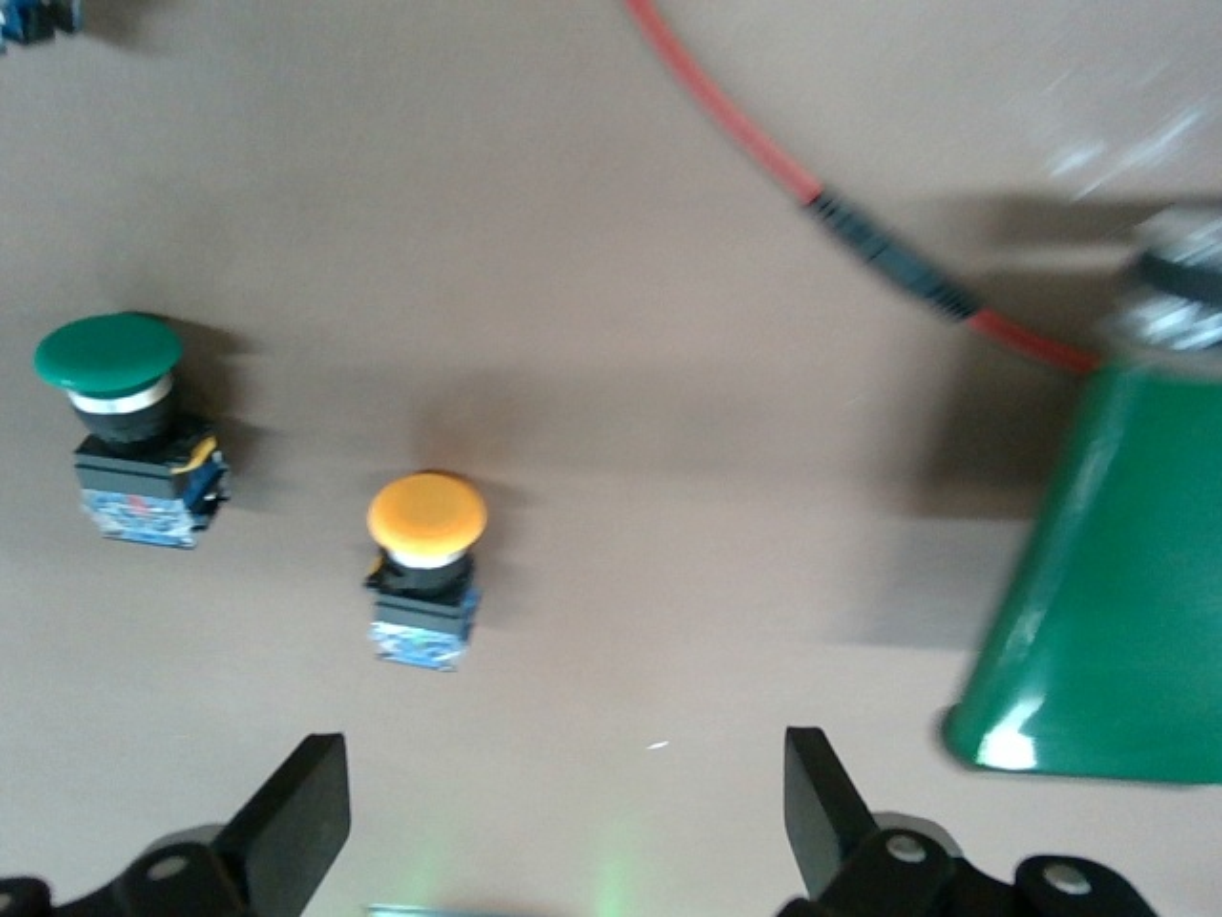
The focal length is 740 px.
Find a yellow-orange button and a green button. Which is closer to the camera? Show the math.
Yellow-orange button: pixel (426, 516), depth ≈ 25.7 cm
Green button: pixel (104, 354), depth ≈ 22.6 cm
Compare the depths: 22.6 < 25.7
Closer: green button
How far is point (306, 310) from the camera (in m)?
0.24
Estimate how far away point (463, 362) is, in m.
0.25
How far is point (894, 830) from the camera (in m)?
0.11
